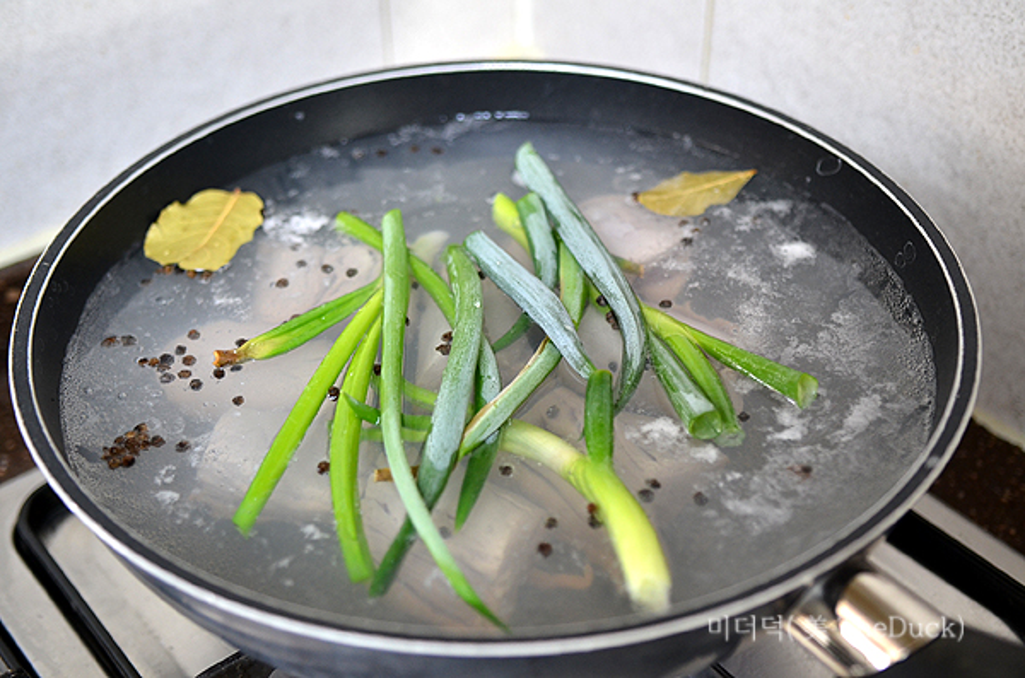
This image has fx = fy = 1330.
distance from camera to the spot at pixel (79, 569) in cm? Number only.
49.1
is the bay leaf seen at (204, 229) nearer to camera compared to the pan rim seen at (549, 642)
Answer yes or no.
No
I'd like the distance from the camera to the green onion stalk seen at (395, 409). Give it in cm. Number only.
39.4
Along the viewing direction, how far away is the spot at pixel (955, 484) in cm? Number only.
57.1
Say whether the spot at pixel (1017, 41) is located less than 20 cm from the camera that shot this. Answer yes or no.
No
Give me the depth of the spot at pixel (386, 140). Give it in cm. Number only.
52.2
Tell me the distance between the green onion stalk seen at (395, 409) and the pan rim seen at (549, 642). Give it in cm. Number only.
10.3
